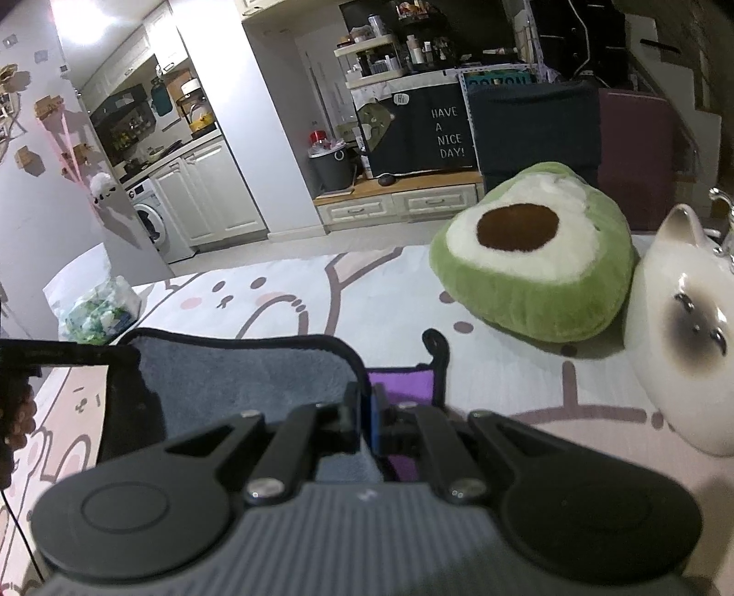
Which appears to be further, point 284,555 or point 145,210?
point 145,210

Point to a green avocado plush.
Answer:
(532,252)

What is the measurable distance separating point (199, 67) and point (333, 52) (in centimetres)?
85.1

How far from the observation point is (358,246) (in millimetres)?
1955

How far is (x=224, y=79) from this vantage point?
1.533 meters

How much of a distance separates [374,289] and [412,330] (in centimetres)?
7.9

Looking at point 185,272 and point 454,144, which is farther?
point 185,272

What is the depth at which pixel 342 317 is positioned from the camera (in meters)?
0.348

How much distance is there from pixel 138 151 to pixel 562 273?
11.937 feet

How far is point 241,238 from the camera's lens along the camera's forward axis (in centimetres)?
245.8

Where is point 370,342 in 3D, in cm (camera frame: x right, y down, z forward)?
(0.4, 2.8, 30.9)

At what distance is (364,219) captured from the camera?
2.052 m

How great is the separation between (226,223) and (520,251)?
8.317 ft

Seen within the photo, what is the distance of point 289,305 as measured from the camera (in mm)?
390

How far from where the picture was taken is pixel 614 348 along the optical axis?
0.220m

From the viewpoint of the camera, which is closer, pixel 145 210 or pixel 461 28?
pixel 461 28

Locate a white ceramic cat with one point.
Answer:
(684,321)

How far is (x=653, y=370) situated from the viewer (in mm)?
166

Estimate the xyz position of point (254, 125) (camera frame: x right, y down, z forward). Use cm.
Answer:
(-66.8, -110.8, 174.2)
